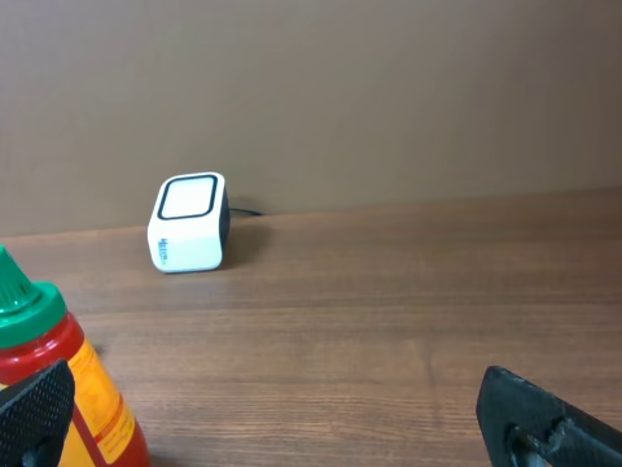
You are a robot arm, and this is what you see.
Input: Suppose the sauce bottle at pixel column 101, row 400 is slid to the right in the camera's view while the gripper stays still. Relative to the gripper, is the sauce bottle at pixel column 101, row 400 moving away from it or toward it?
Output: Toward it.
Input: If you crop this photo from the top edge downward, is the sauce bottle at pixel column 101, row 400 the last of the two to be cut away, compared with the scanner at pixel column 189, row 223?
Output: Yes.
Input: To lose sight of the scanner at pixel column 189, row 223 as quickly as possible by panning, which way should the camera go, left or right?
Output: Right.
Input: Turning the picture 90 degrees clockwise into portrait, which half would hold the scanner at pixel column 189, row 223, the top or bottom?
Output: Top.
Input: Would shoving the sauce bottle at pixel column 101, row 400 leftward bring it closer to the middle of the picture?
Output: No.
